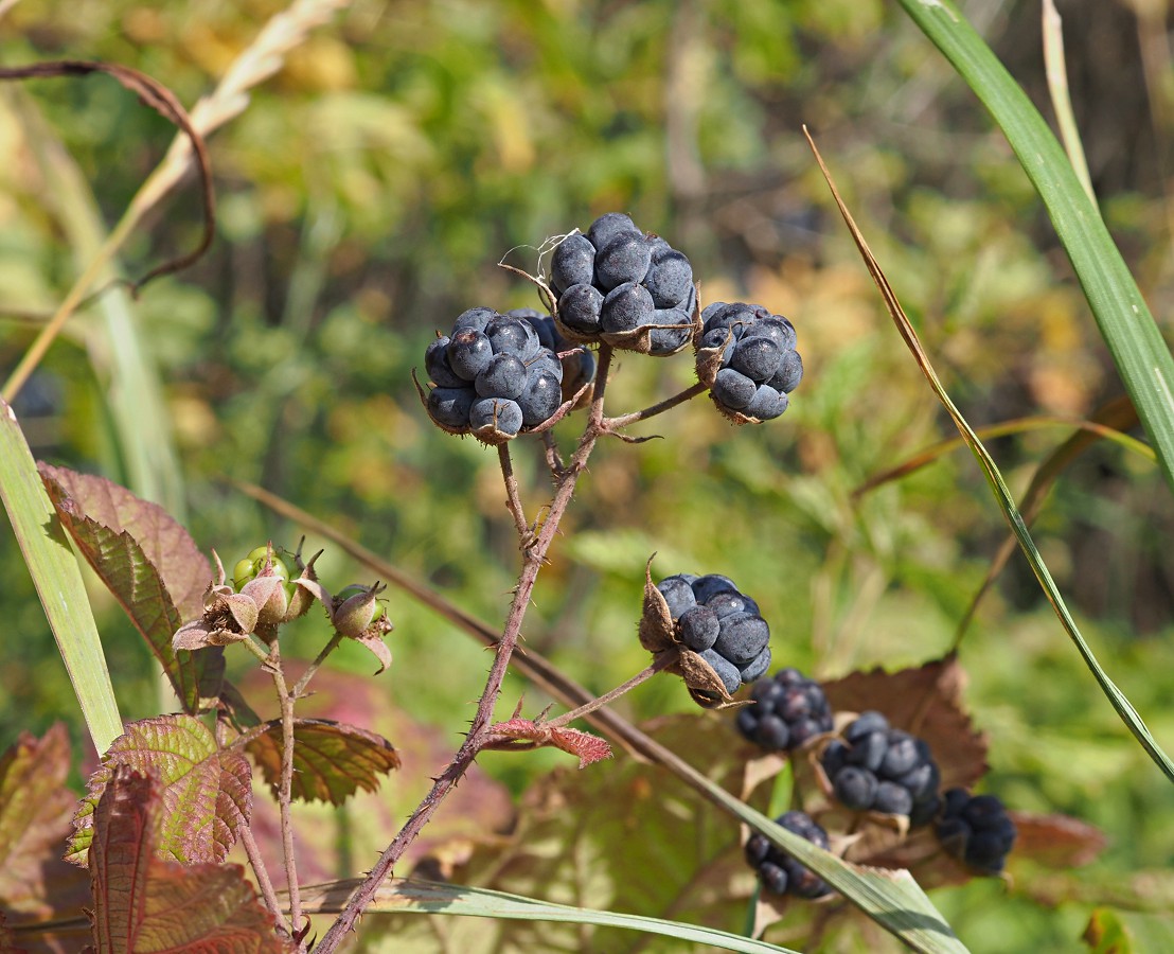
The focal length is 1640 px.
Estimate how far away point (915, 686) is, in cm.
23.4
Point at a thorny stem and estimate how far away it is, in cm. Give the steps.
Position in the image: (288, 781)
Edges: (276, 640), (295, 930)
Apparent size = sqrt((295 - 276)**2 + (930 - 640)**2) = 291 px
Actual size ~ 3.0 cm
Distance = focal length * actual size / apparent size = 1640 * 3.0 / 291 = 16.9 cm
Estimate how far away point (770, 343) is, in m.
0.176
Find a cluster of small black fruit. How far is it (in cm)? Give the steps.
Position in the image: (866, 780)
Edges: (739, 719), (1009, 848)
Apparent size = sqrt((1009 - 739)**2 + (848 - 719)**2) = 299 px
Actual size ~ 3.9 cm
Distance = focal length * actual size / apparent size = 1640 * 3.9 / 299 = 21.4 cm
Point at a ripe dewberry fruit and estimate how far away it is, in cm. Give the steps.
Position in the image: (622, 288)
Edges: (554, 249), (693, 328)
Apparent size = sqrt((693 - 554)**2 + (328 - 249)**2) = 160 px
Actual size ~ 1.7 cm
Distance = focal length * actual size / apparent size = 1640 * 1.7 / 160 = 17.4 cm
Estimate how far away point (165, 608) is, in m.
0.184
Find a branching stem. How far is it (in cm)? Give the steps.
Position in the image: (497, 673)
Edges: (333, 951), (609, 349)
Apparent size = sqrt((609 - 333)**2 + (951 - 349)**2) = 662 px
Actual size ~ 6.9 cm
Distance = focal length * actual size / apparent size = 1640 * 6.9 / 662 = 17.1 cm
